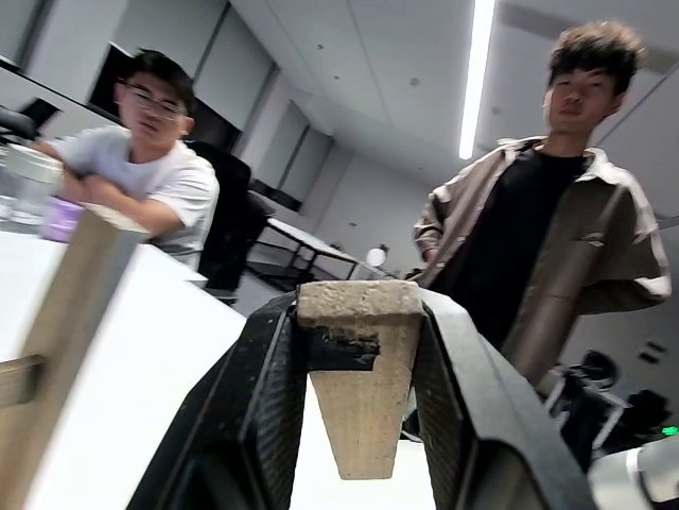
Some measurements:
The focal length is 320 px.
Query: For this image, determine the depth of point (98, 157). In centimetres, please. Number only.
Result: 99.8
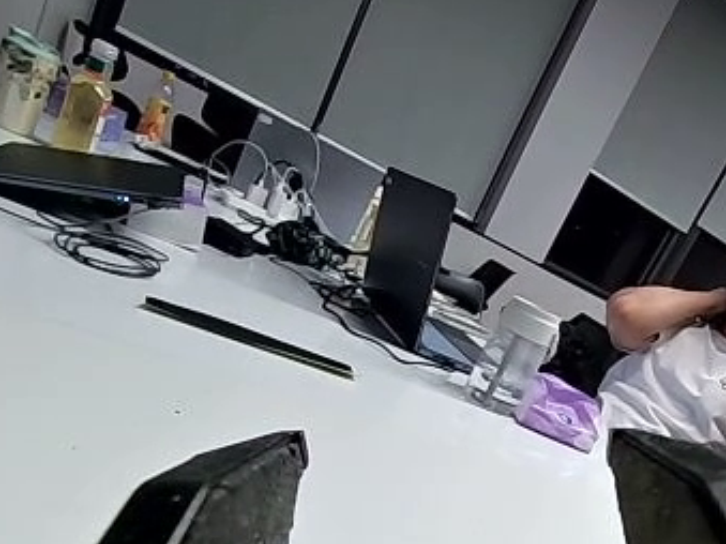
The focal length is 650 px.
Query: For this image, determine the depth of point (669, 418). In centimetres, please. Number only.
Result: 118.7
